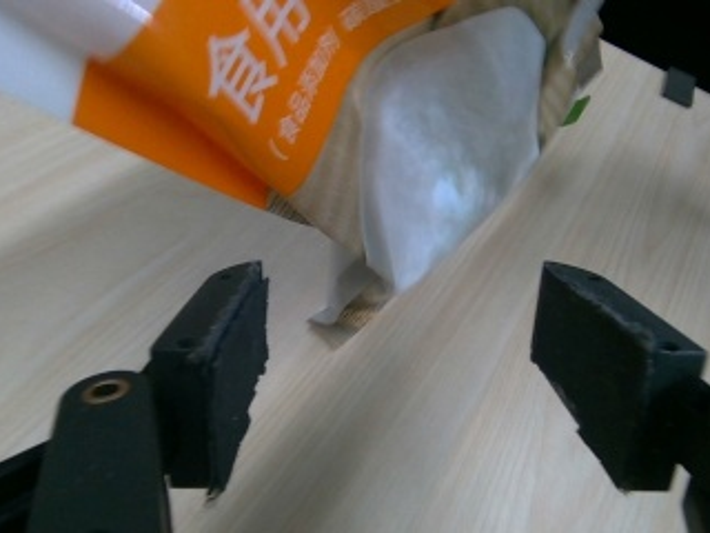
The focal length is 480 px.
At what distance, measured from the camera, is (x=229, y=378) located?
0.075 meters

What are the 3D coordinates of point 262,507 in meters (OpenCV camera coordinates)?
(-0.026, 0.068, 0.136)

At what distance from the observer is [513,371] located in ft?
0.585

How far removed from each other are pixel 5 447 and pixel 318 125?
124 mm

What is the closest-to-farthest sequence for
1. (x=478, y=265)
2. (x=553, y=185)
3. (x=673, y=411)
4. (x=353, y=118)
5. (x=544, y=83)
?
(x=673, y=411)
(x=353, y=118)
(x=544, y=83)
(x=478, y=265)
(x=553, y=185)

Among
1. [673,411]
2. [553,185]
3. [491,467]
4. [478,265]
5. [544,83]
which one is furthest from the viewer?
[553,185]

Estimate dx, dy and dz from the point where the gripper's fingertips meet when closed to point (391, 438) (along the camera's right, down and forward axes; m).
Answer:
(0.001, 0.049, 0.042)

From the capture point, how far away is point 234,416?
0.078m

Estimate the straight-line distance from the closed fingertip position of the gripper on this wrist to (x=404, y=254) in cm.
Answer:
0.9

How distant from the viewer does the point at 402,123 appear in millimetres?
103

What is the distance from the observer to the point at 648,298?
21.4 centimetres

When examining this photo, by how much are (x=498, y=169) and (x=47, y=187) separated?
167 mm

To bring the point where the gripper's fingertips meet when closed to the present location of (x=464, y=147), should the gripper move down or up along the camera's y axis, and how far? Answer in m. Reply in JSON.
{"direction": "up", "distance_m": 0.034}

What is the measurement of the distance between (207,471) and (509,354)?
0.138 metres

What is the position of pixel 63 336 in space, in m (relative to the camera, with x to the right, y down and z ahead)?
(-0.093, 0.022, 0.152)

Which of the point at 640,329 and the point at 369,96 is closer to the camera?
the point at 640,329

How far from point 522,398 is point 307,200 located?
118 mm

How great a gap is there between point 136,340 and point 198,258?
0.038 meters

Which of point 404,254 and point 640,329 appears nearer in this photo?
point 640,329

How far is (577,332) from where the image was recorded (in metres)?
0.088

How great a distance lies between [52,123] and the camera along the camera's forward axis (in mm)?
203

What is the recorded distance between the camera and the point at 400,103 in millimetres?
103

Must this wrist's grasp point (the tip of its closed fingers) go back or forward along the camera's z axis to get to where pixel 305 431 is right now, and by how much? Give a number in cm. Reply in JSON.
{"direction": "forward", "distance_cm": 3.8}

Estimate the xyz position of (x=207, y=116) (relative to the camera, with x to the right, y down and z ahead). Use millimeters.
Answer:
(-24, -25, 79)

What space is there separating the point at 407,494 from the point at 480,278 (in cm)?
9.2

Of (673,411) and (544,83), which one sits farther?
(544,83)

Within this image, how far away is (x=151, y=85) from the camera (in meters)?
0.073
